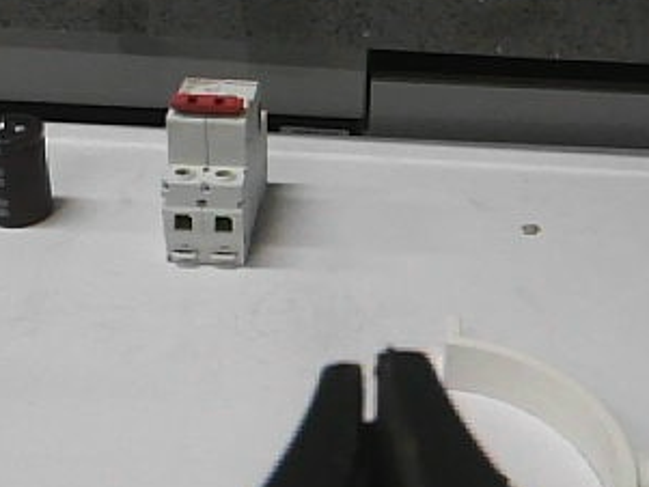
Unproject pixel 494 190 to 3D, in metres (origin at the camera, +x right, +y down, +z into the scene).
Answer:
(0.088, -0.027, 0.544)

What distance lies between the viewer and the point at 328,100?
0.589 meters

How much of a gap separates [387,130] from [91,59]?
0.552 feet

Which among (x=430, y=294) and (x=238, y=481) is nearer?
(x=238, y=481)

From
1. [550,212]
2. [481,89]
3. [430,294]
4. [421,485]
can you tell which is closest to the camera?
[421,485]

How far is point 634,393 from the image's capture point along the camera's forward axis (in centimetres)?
41.0

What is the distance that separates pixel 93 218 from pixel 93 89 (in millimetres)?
108

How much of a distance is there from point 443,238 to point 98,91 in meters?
0.221

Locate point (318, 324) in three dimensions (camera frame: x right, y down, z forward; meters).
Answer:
(-0.003, 0.033, 0.447)

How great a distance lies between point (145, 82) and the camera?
591 millimetres

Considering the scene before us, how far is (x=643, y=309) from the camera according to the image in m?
0.457

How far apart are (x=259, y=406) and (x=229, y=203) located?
99mm

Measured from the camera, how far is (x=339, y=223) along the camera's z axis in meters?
0.516

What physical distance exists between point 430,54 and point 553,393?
10.05 inches

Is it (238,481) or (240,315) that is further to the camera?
(240,315)

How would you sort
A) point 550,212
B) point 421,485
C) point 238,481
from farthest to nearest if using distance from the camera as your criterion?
point 550,212 → point 238,481 → point 421,485

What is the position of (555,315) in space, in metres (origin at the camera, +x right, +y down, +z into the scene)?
(0.098, 0.031, 0.452)

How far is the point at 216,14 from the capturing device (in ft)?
1.808

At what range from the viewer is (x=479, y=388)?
15.99 inches

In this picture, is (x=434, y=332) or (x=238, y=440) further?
(x=434, y=332)

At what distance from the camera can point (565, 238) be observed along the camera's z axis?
19.92 inches

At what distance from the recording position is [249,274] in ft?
1.568

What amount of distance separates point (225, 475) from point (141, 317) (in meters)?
0.099
